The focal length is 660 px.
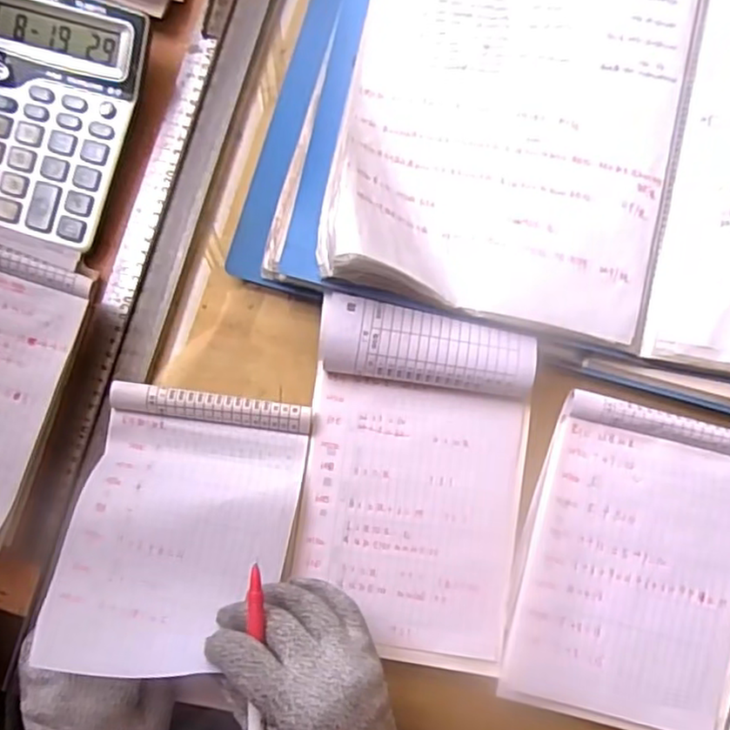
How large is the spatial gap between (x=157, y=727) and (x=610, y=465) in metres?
0.330

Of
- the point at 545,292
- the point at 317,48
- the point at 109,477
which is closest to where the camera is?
the point at 109,477

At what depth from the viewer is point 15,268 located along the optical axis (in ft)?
1.436

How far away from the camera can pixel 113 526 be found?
0.381 metres

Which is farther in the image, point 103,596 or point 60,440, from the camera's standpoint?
point 60,440

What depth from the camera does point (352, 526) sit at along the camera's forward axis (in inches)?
16.62

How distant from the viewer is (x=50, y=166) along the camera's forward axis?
1.586 feet

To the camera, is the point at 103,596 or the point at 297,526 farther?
the point at 297,526

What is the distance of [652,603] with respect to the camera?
1.373 ft

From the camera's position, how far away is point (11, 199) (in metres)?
0.480

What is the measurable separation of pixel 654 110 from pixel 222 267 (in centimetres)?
30.3

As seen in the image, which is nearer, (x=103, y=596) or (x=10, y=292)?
(x=103, y=596)

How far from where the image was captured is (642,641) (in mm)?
413

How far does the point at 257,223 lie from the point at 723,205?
30.6 centimetres

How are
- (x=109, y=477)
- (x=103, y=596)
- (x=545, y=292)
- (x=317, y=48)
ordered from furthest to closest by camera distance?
1. (x=317, y=48)
2. (x=545, y=292)
3. (x=109, y=477)
4. (x=103, y=596)

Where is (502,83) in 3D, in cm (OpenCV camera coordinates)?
(8.8, -18.1, 47.7)

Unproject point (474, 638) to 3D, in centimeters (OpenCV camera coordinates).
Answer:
(7.0, 17.8, 41.0)

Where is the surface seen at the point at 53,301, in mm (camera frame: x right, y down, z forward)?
(-210, -40, 436)

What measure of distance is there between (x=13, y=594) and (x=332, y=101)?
40.5 centimetres

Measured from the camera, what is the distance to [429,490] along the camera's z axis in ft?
1.411

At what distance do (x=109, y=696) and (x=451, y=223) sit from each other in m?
0.359

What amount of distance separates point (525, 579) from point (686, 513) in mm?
112

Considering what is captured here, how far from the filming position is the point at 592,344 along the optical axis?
44.8 cm
